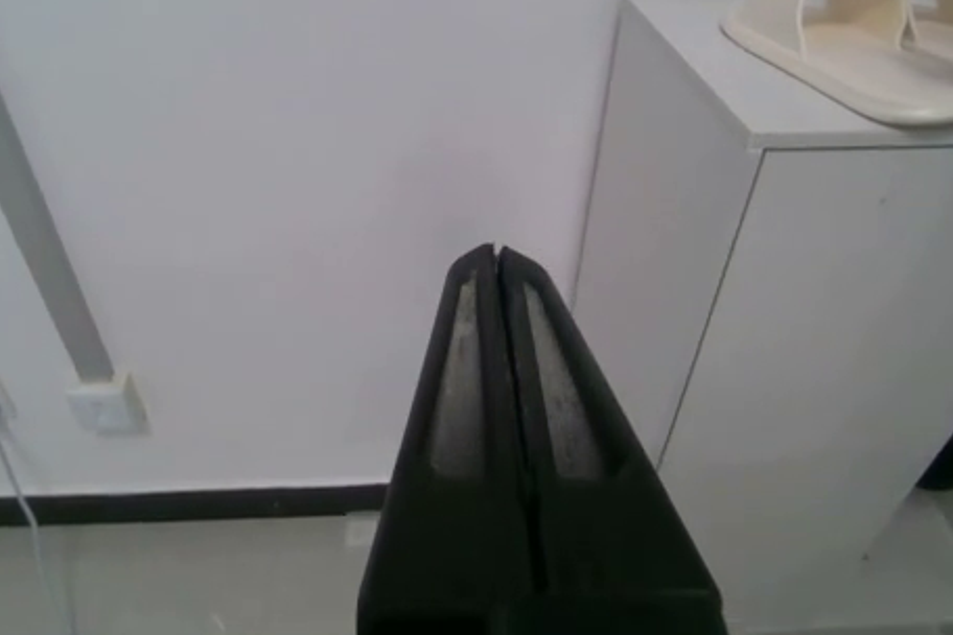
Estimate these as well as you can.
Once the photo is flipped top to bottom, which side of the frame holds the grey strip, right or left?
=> Left
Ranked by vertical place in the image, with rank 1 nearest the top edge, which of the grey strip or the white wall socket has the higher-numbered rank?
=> The white wall socket
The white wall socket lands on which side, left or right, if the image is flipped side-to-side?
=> Right
